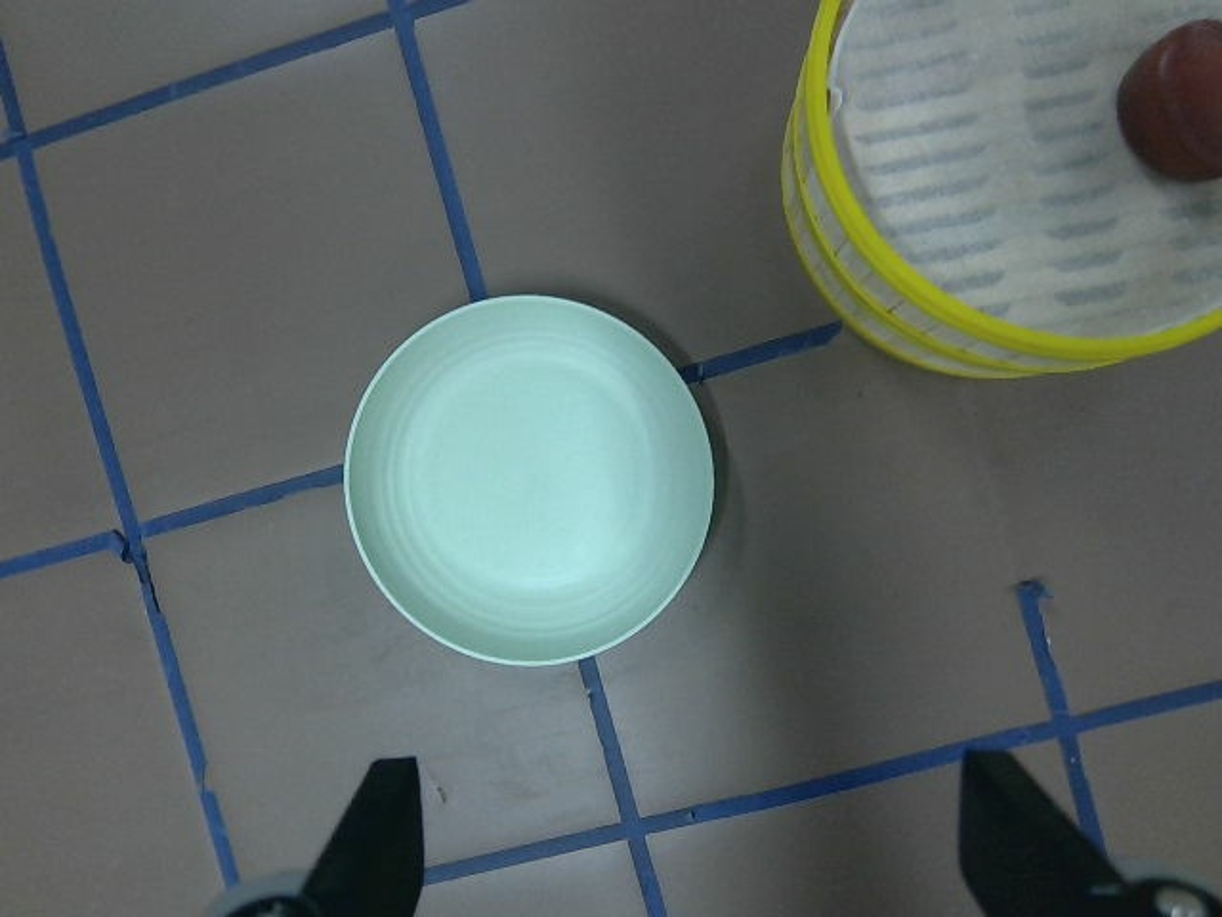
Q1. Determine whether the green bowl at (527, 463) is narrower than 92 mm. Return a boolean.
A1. False

